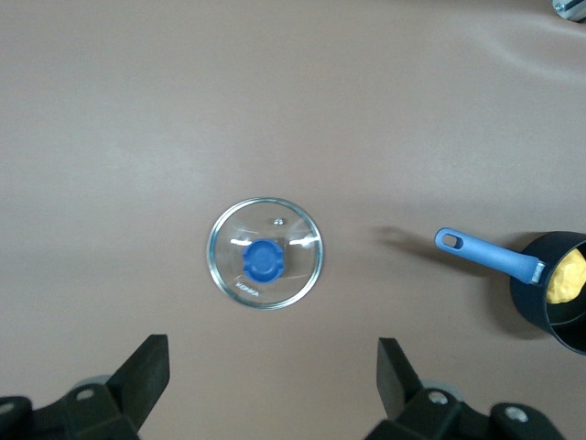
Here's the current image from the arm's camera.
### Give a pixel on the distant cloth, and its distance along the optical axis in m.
no distant cloth visible

